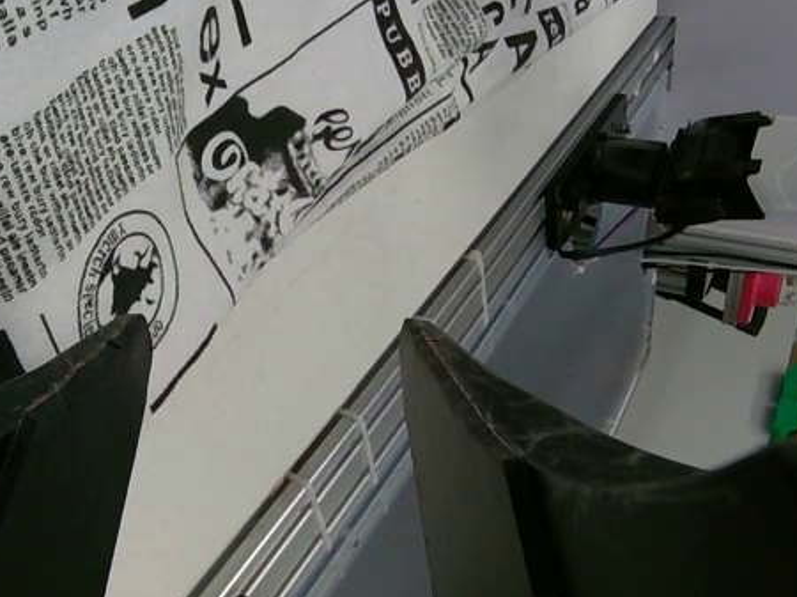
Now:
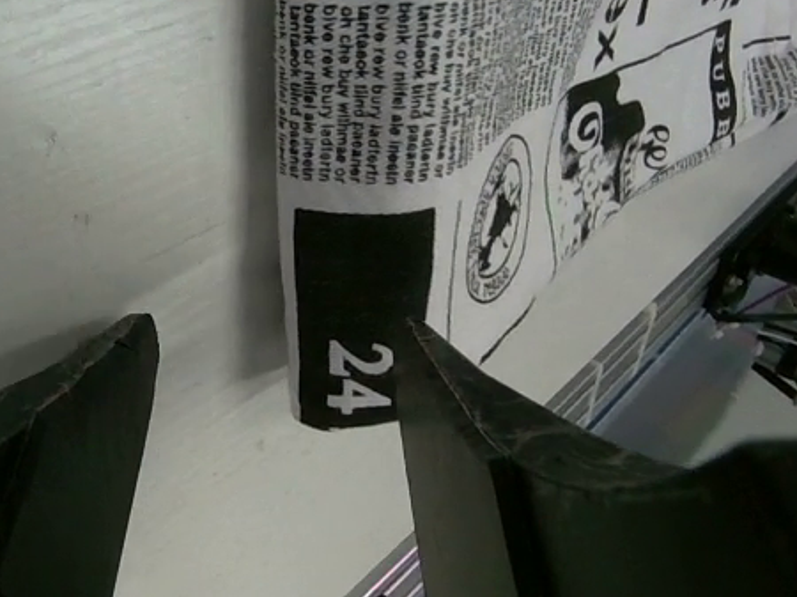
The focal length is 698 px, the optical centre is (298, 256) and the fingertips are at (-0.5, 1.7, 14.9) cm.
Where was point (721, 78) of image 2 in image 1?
[398, 39]
